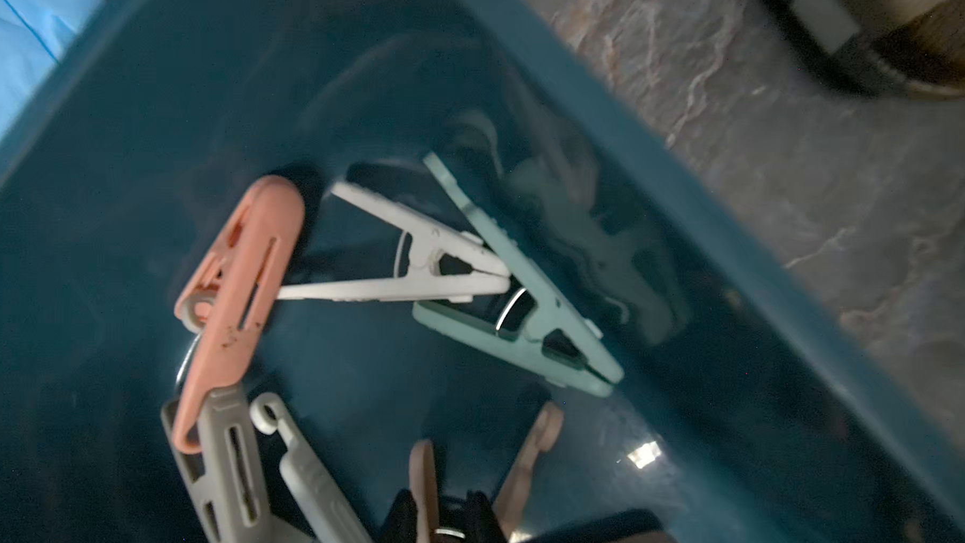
the pinkish-tan clothespin at (426,480) is the destination; in depth from the camera, the teal bin at (118,148) goes farther
With respect to the teal bin at (118,148), the pinkish-tan clothespin at (426,480) is positioned to the right in the frame.
Sliding the pinkish-tan clothespin at (426,480) over to the teal bin at (118,148) would move it in the image in this vertical direction: up.
